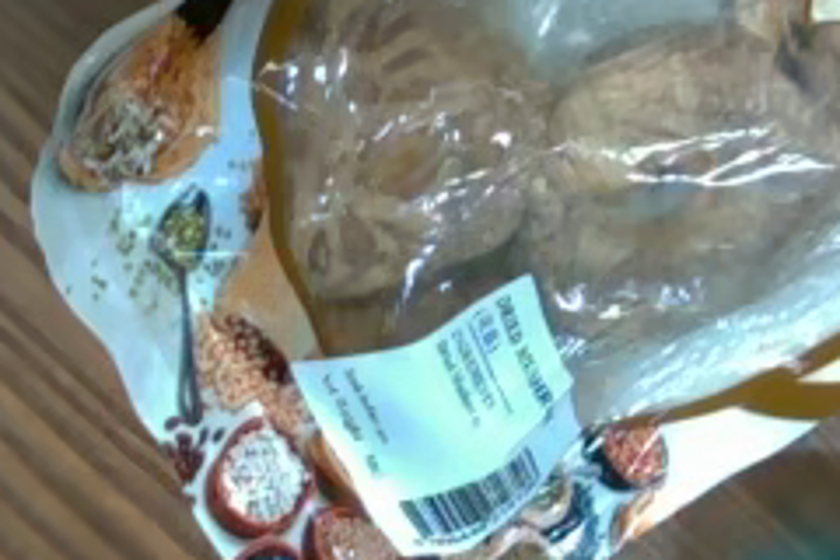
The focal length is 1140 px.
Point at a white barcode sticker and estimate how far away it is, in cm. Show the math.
Location: (446, 411)
Endpoints: (349, 468), (568, 384)
Size in pixels = sqrt((568 - 349)^2 + (468 - 384)^2) = 235 px
True size ≈ 3.6 cm
Depth = focal length * true size / size in pixels = 1140 * 3.6 / 235 = 17.5 cm
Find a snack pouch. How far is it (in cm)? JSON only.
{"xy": [649, 92], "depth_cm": 15.5}
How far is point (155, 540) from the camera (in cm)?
20.2
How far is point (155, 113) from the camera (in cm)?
15.0
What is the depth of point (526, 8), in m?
0.153
